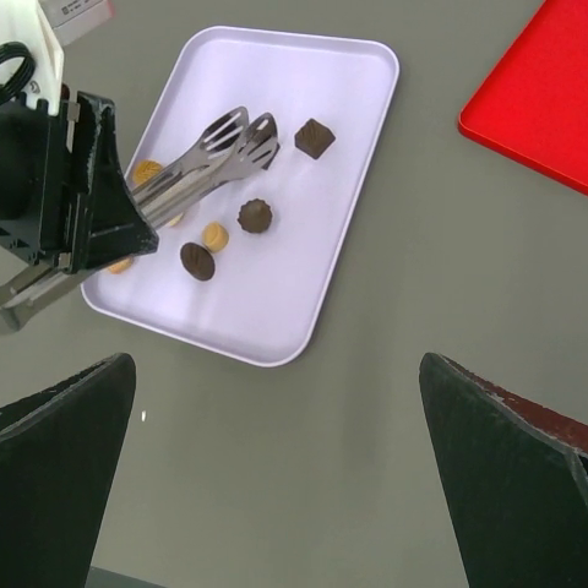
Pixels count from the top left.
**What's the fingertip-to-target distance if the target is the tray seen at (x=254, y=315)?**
approx. 24.7 cm

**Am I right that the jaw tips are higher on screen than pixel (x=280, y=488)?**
yep

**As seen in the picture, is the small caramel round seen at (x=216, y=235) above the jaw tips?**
yep

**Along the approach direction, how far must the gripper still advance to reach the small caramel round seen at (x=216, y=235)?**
approx. 22.3 cm

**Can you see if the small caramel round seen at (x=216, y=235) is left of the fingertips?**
yep

